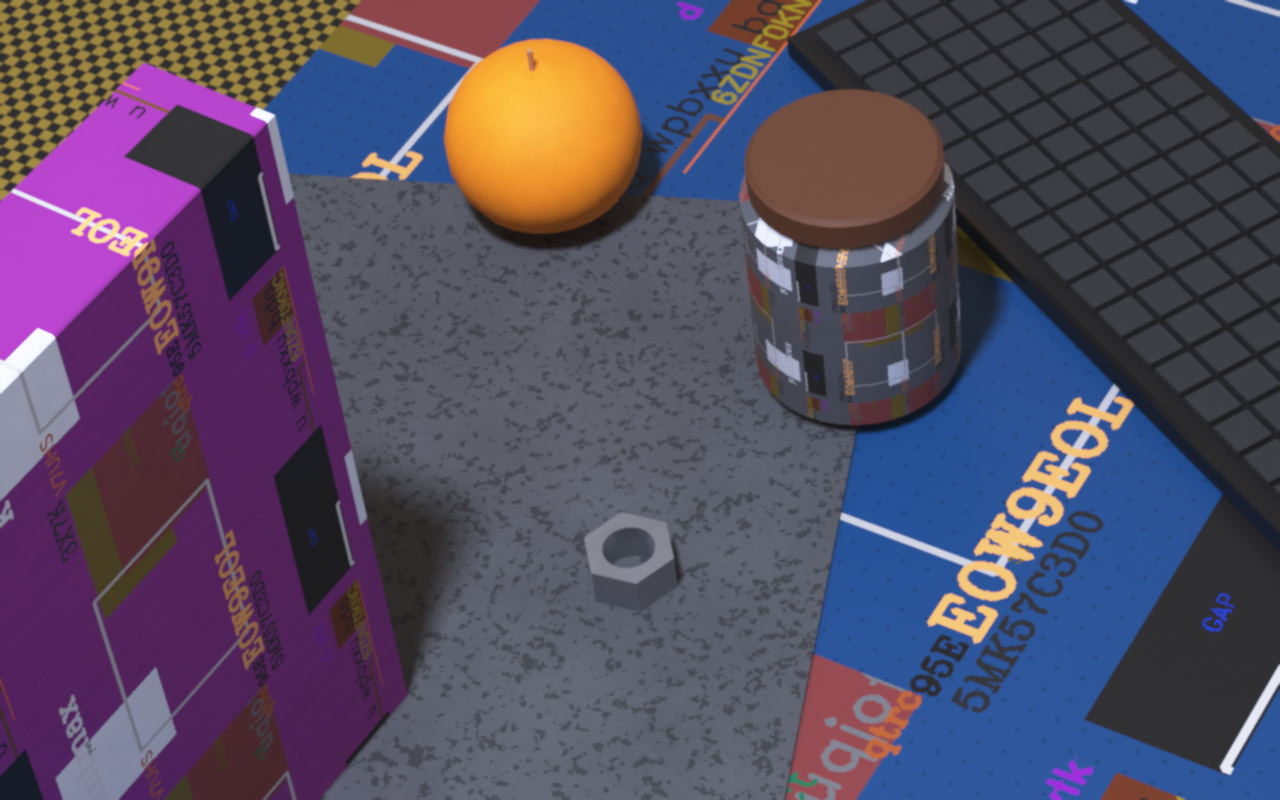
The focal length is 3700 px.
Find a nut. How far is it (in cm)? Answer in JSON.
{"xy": [628, 543], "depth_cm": 143.1}
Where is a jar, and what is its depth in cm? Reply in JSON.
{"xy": [851, 257], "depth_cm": 139.8}
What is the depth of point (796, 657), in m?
1.394
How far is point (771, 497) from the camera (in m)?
1.450
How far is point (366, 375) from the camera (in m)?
1.516
